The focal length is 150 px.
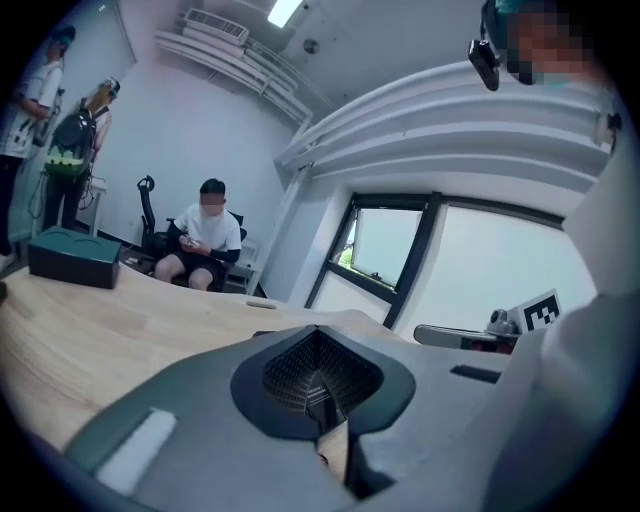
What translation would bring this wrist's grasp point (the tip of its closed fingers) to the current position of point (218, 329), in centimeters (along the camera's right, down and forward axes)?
(-24.0, 12.1, 18.1)

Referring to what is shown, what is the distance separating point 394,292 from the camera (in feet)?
3.427

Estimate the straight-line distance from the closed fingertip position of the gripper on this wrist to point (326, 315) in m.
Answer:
0.598

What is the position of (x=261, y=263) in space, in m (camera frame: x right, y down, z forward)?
(-0.773, 0.125, 1.951)

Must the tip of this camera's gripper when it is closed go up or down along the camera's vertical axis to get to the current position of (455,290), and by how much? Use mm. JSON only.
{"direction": "down", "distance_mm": 191}

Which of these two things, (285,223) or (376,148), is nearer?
(376,148)

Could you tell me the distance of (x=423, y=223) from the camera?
3.285 feet

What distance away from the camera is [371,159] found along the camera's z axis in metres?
1.263

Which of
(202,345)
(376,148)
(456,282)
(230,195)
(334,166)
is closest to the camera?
(202,345)

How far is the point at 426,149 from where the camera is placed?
848mm

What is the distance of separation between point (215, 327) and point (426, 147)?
1513 millimetres

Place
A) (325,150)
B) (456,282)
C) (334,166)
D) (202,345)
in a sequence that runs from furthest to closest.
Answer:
(334,166)
(325,150)
(456,282)
(202,345)

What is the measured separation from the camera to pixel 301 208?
202.8cm

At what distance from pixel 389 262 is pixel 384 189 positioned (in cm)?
70.5

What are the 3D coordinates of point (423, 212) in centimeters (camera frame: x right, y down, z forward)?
(81.0, -32.5, 102.1)

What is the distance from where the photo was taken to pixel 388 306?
1077 mm

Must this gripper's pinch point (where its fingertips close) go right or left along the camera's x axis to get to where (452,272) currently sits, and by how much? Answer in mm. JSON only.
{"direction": "right", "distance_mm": 907}

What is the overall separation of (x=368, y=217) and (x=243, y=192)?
68.53 inches

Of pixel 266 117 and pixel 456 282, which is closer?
pixel 456 282

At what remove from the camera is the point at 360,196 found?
5.265ft

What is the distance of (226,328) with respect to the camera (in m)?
0.308

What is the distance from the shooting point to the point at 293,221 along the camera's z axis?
2.076 metres

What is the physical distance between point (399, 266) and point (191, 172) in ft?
8.785

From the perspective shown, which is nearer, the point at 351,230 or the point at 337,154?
the point at 337,154

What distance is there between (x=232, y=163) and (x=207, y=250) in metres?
1.530

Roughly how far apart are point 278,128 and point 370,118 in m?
1.717

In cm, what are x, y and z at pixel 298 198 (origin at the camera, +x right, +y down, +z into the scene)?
(-30.7, -82.5, 215.0)
